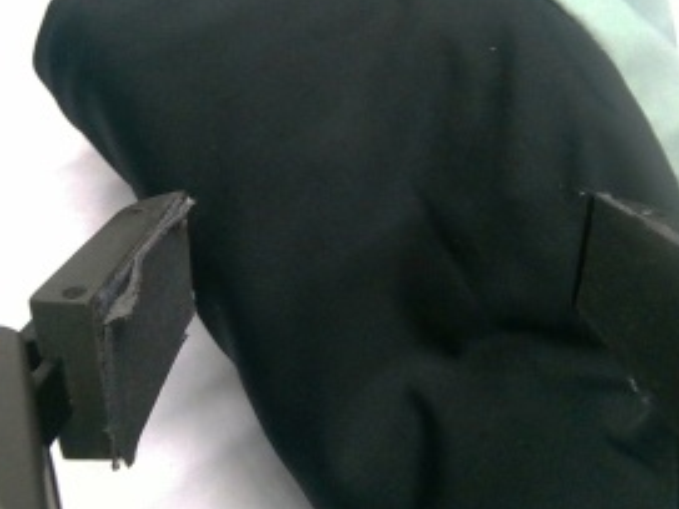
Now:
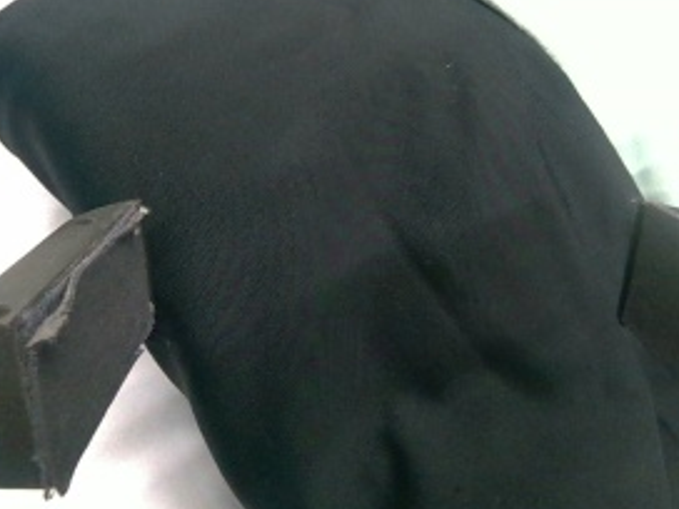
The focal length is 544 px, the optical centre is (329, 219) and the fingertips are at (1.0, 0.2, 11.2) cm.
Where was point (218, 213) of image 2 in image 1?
[267, 185]
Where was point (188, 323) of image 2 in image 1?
[236, 289]
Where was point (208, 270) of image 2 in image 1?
[255, 240]
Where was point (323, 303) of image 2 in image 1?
[358, 272]
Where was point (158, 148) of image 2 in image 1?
[212, 122]
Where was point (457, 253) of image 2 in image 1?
[484, 228]
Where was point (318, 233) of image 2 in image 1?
[357, 207]
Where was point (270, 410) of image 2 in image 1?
[311, 380]
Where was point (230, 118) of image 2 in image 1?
[281, 95]
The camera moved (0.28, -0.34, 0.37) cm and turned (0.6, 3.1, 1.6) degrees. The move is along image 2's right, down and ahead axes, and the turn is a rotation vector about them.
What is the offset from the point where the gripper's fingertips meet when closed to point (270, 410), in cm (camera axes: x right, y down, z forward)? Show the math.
Same point in image 1: (311, 380)
Lens distortion: small
Without the rotation = (311, 380) rotated by (-0.6, -3.1, -1.6) degrees = (286, 388)
Shift in y = 388 - 410 = -22 px
Pixels from centre = 388 - 219 = 169 px
Depth = (focal length * move down - pixels from centre * move ahead) / shift = (544 * (-0.34) - 169 * 0.37) / (-22) = (-184.96 - 62.53) / (-22) = -247.49 / (-22) = 11.2 cm
Right of the camera = (x - centre x) * depth / focal length = (270 - 329) * 11.2 / 544 = -1.2 cm
Down from the camera = (y - centre y) * depth / focal length = (410 - 219) * 11.2 / 544 = 3.9 cm
Offset = (right, down, depth) - fingertips = (-1.2, 3.9, 11.2) - (1.0, 0.2, 11.2) = (-2.2, 3.7, 0.0) cm
Would closing now pinch that exact spot? no
